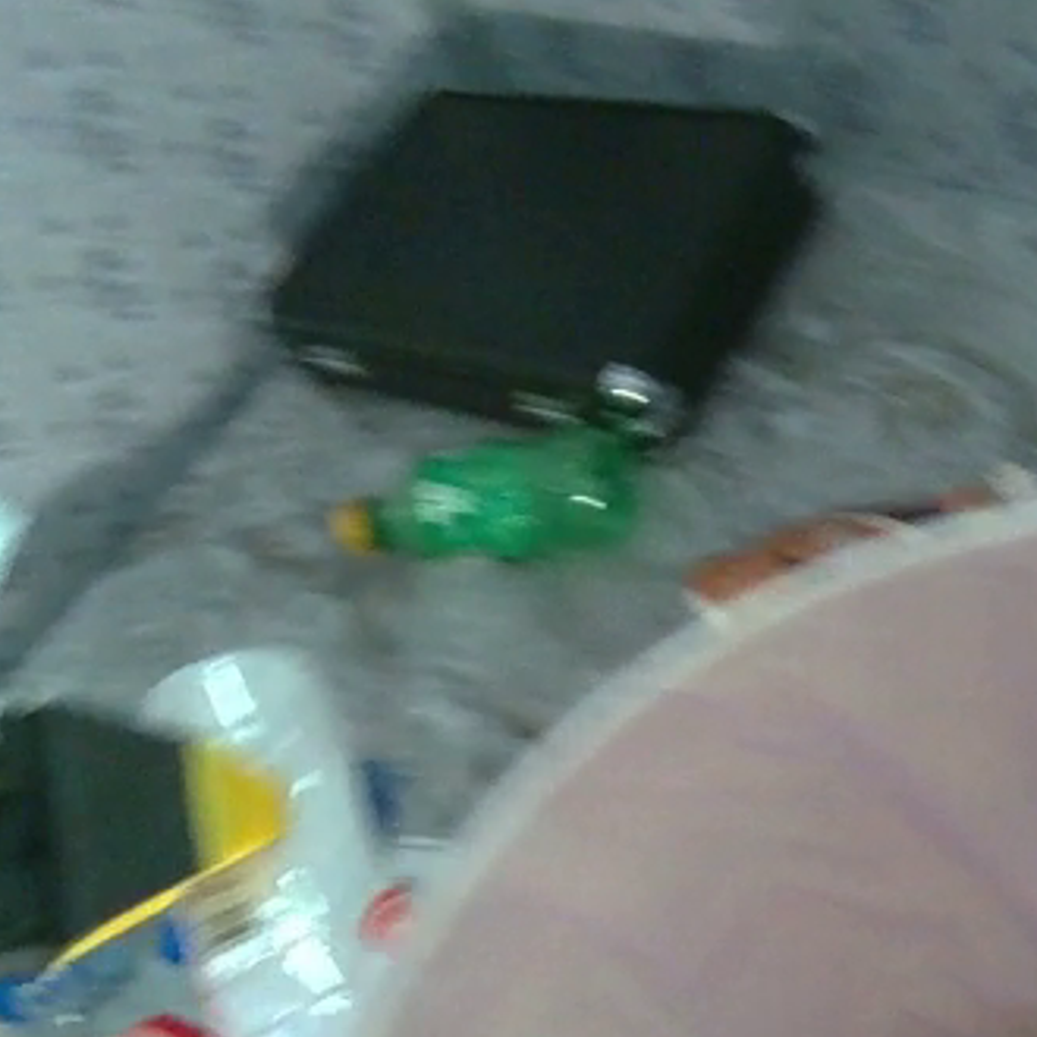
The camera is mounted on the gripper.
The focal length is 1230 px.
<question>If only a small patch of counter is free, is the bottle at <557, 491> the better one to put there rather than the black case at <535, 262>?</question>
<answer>yes</answer>
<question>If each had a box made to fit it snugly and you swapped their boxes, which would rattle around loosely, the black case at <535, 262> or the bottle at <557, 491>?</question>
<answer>the bottle</answer>
